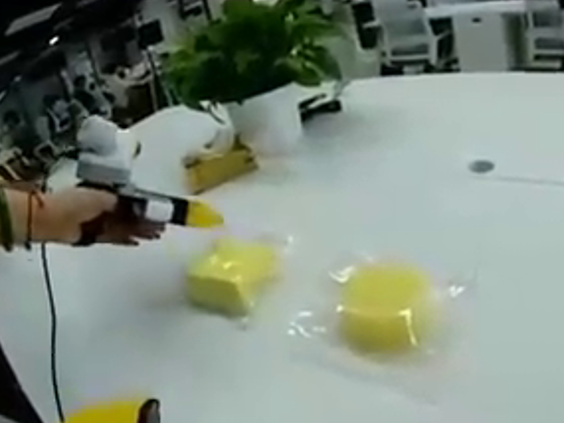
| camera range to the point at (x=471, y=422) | 24.3 cm |
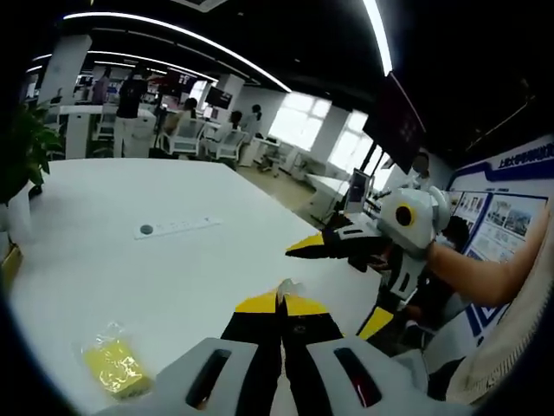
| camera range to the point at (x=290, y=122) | 526.9 cm |
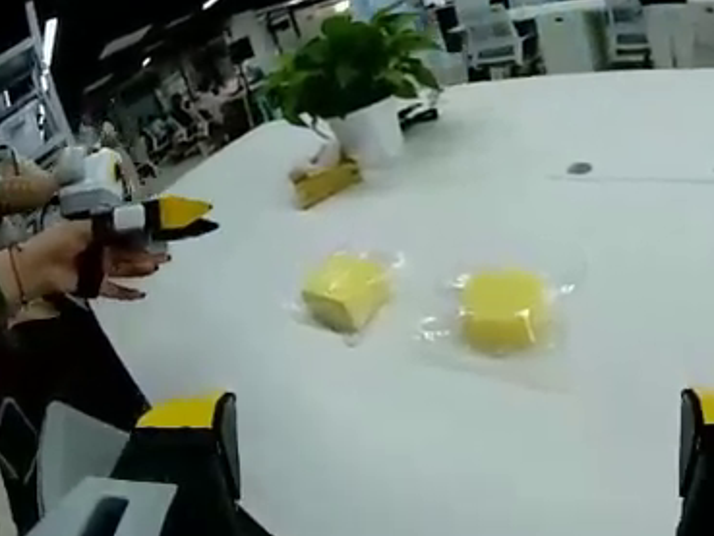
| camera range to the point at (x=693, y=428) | 6.7 cm |
